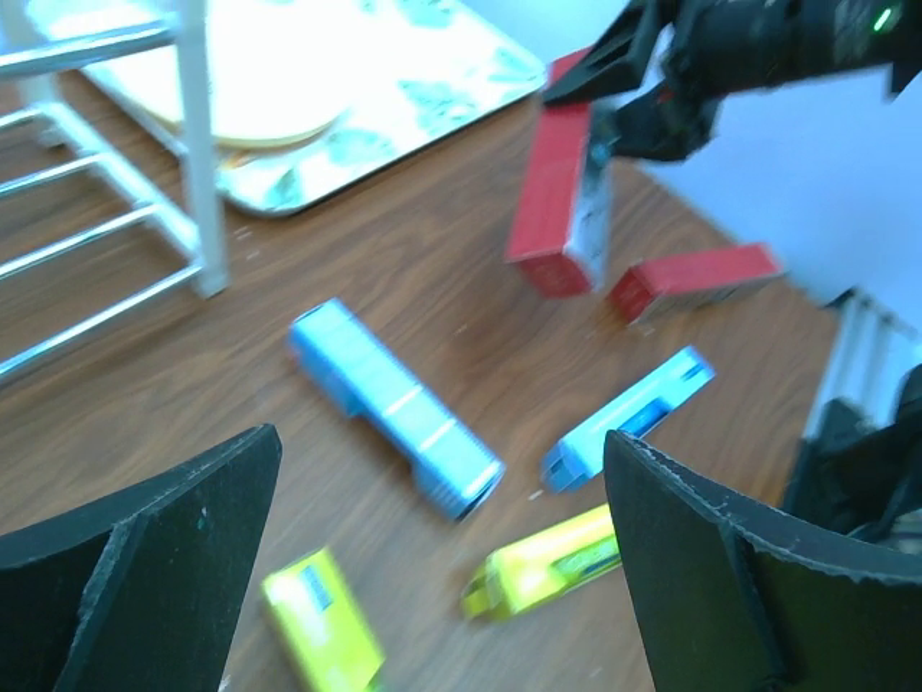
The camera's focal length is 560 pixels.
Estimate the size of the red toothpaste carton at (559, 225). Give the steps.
Physical span ≈ 13.5 cm
Opposite edges: (552, 298), (571, 105)
Apparent span = sqrt((571 - 552)^2 + (298 - 105)^2) = 194 px
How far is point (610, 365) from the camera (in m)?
0.476
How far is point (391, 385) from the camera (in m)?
0.352
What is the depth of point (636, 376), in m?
0.478
